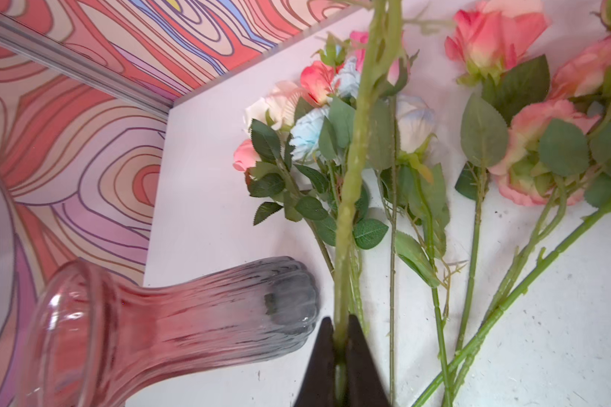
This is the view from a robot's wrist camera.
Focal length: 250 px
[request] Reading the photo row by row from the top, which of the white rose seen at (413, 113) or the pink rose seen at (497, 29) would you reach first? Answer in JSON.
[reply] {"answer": "the pink rose"}
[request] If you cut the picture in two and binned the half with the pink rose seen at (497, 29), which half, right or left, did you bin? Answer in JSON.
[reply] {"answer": "right"}
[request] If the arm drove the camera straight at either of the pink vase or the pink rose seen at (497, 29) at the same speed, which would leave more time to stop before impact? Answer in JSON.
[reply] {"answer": "the pink rose"}
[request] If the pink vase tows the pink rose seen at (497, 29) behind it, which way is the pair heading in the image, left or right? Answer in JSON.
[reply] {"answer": "left"}
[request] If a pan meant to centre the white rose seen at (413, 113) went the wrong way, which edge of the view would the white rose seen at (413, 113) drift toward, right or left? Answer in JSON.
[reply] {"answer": "right"}
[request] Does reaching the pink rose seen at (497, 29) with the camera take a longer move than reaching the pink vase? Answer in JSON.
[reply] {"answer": "yes"}
